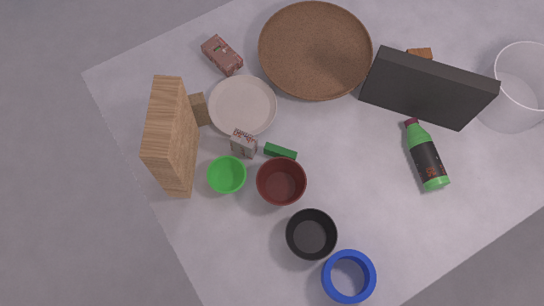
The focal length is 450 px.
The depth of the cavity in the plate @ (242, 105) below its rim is 1.0 centimeters.
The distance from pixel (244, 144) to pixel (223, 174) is 9.1 centimeters.
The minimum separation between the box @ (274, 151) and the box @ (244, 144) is 1.6 centimeters.
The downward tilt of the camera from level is 70°.
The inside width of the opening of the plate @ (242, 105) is 15.4 centimeters.
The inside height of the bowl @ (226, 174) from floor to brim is 2.5 centimeters.
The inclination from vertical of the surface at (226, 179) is 90°.
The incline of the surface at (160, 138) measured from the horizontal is 0°.
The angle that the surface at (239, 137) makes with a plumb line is 89°.
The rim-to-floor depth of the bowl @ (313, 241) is 3.2 centimeters.
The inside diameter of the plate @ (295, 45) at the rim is 26.5 centimeters.
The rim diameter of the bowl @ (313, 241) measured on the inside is 10.2 centimeters.
